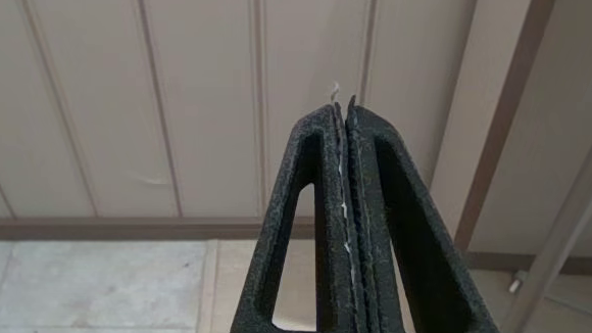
In this image, the depth of the spot at (215, 173) is roughly 93.5 cm.
In this image, the depth of the spot at (153, 38) is roughly 75.4 cm.
In this image, the depth of the spot at (208, 231) is roughly 102.2 cm.
In this image, the depth of the spot at (491, 47) is roughly 60.8 cm.
In this image, the depth of the spot at (587, 110) is roughly 79.1 cm.
In this image, the depth of the spot at (75, 109) is roughly 83.4 cm.
The camera is separated from the spot at (113, 221) by 101.0 cm.
